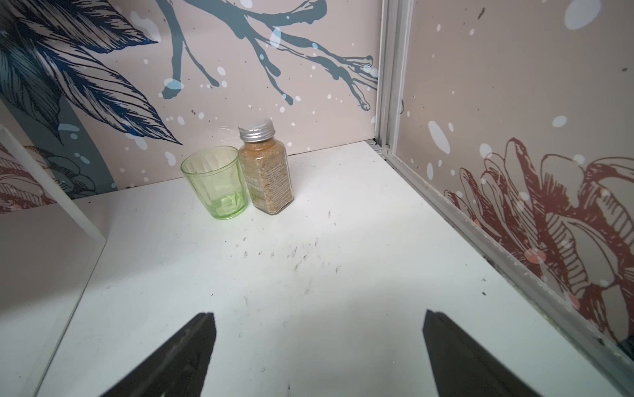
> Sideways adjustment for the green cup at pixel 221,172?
123 mm to the left.
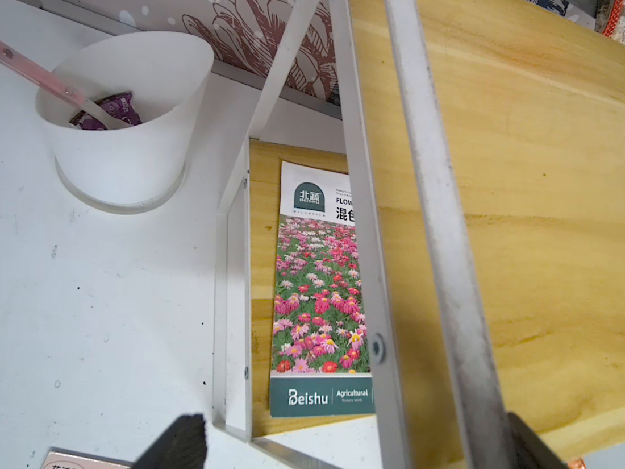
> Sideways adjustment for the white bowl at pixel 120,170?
185 mm to the left.
